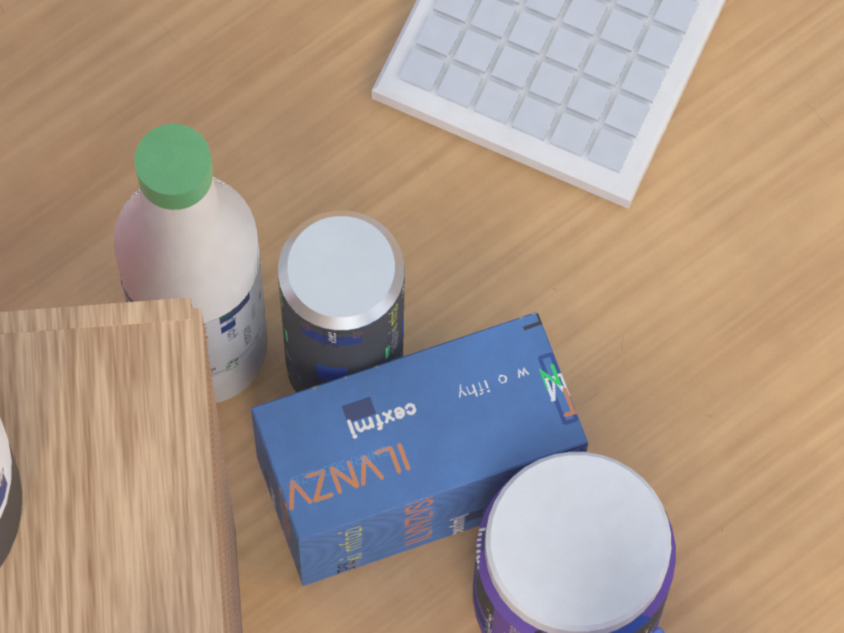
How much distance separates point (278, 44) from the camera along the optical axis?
1657 mm

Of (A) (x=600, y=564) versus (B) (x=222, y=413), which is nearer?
(A) (x=600, y=564)

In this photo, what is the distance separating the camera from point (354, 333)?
4.863 ft

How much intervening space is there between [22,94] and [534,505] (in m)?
0.337

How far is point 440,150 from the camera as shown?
5.384 ft

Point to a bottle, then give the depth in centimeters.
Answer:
(195, 251), 144.3 centimeters

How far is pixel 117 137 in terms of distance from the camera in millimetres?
1642

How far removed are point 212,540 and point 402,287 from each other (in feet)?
0.826

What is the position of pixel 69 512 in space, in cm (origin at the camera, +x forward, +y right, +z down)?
(126.2, -12.5, 7.0)

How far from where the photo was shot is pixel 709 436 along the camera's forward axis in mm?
1599

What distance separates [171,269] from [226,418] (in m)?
0.163

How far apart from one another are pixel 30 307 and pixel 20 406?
0.344 m

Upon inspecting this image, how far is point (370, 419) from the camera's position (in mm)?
1517

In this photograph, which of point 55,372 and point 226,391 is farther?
point 226,391

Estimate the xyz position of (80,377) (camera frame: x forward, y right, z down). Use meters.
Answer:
(1.278, -0.123, 0.022)

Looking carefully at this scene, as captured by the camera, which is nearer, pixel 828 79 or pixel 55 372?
pixel 55 372

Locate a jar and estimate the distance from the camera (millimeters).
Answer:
[574,550], 1479 millimeters

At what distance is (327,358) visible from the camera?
151.5cm

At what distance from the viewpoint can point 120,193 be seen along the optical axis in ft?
5.357
